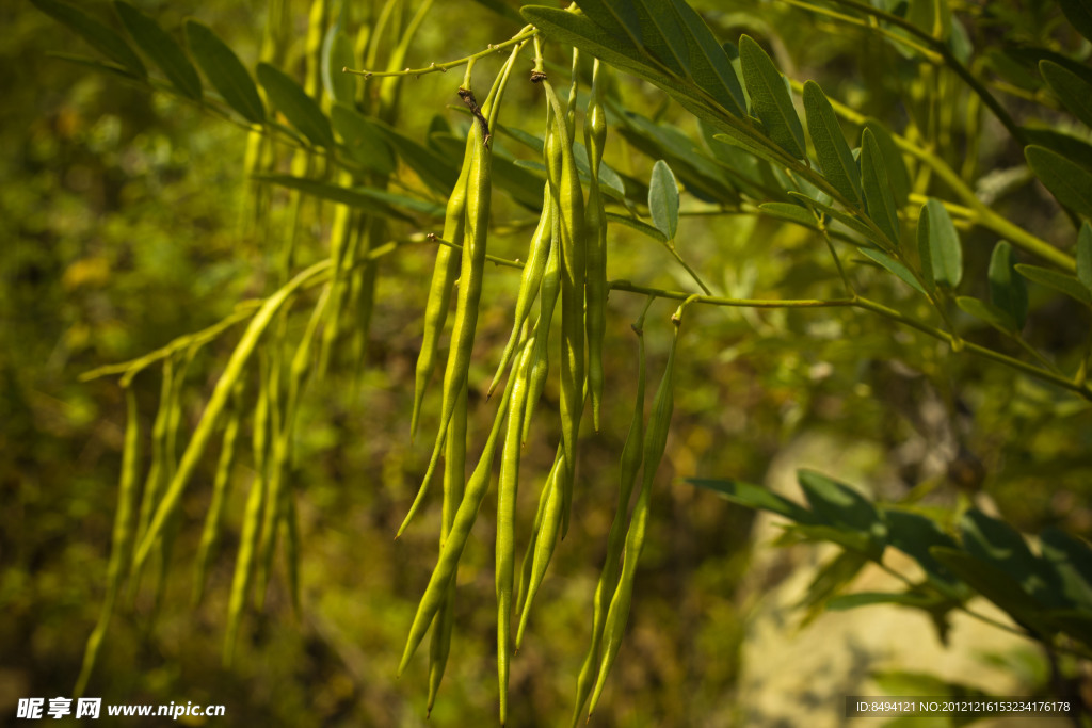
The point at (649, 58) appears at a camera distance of 0.235 metres.
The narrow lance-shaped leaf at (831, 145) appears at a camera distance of 0.264 metres.
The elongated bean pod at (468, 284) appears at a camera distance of 0.239 metres.
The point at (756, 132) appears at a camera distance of 0.254 metres.
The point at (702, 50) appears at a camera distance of 0.245 metres.
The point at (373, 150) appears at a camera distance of 0.365 metres.
